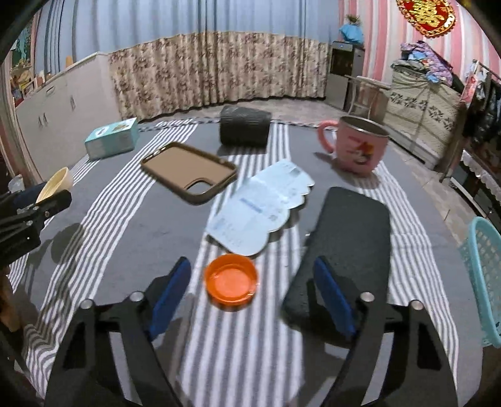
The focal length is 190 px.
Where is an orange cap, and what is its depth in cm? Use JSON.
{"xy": [230, 281], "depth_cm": 13.8}
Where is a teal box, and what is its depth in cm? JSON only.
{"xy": [111, 138], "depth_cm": 27.5}
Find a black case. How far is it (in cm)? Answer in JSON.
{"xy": [345, 247], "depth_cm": 14.3}
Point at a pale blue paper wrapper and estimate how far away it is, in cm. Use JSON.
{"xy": [262, 206], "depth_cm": 17.4}
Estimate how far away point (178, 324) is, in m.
0.111
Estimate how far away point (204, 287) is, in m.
0.135
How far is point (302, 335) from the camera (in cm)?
10.7
